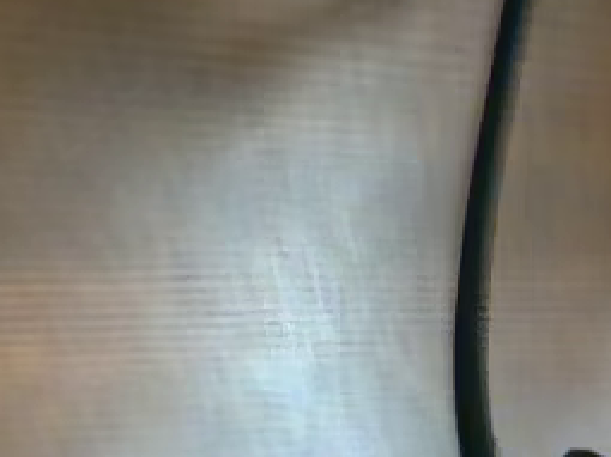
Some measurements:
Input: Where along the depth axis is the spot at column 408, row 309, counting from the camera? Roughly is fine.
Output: It's roughly 14cm from the lens.
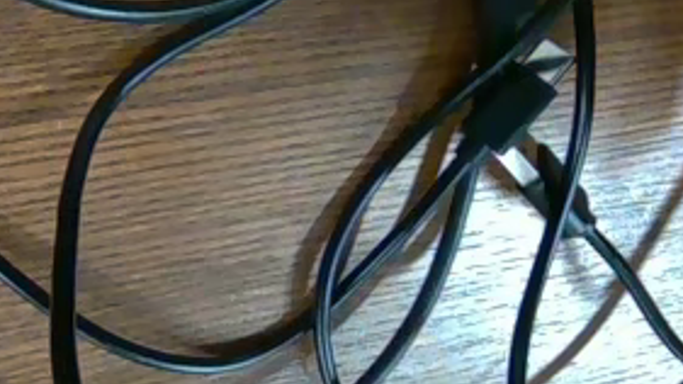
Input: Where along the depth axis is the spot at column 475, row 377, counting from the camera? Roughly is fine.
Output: It's roughly 19cm from the lens.
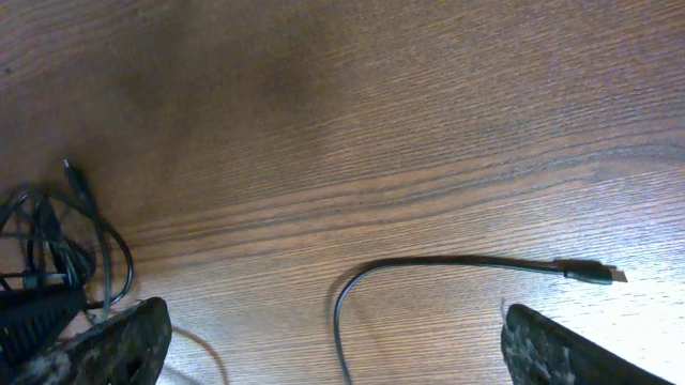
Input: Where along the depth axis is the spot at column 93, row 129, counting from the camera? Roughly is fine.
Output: It's roughly 25cm from the lens.
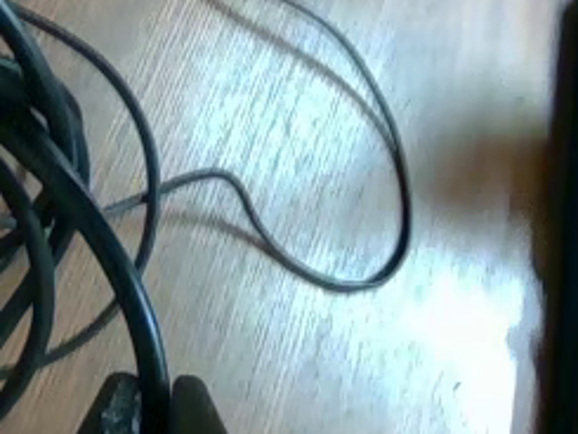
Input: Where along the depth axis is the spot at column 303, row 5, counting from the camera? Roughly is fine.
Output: It's roughly 36cm from the lens.
